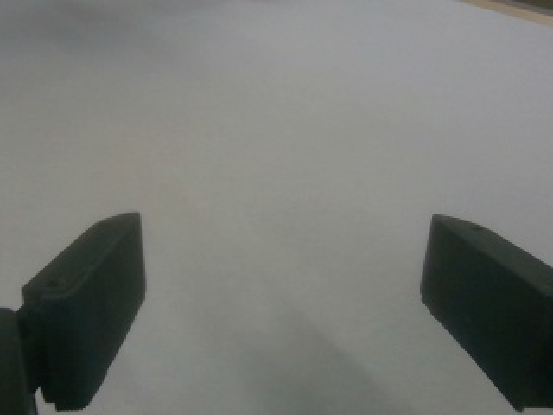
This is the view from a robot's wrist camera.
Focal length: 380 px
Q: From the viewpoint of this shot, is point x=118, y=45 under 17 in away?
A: yes
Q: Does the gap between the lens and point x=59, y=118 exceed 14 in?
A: no
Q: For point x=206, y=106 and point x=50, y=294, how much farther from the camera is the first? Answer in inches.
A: roughly 7.0 in
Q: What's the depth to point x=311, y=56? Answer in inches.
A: roughly 11.1 in
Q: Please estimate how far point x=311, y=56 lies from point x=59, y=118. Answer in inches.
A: roughly 7.1 in
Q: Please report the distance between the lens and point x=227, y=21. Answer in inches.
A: roughly 12.3 in
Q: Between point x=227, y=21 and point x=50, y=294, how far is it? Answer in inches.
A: roughly 12.1 in
